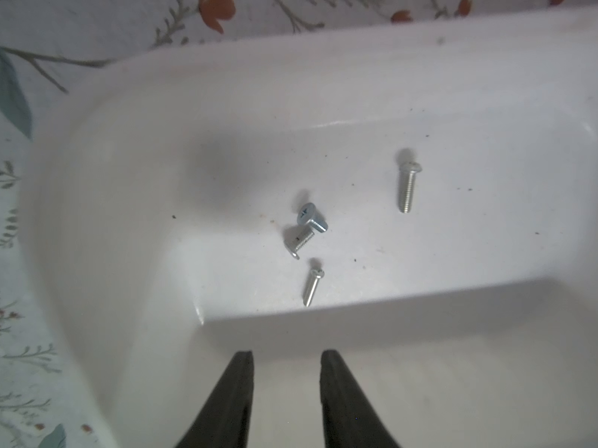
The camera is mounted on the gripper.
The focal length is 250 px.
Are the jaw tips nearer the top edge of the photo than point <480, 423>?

yes

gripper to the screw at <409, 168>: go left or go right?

right

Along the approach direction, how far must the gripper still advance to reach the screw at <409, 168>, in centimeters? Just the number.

5.2

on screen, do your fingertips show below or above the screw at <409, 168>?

below

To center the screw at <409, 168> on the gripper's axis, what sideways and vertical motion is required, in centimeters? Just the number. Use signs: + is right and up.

(5.4, 5.6)

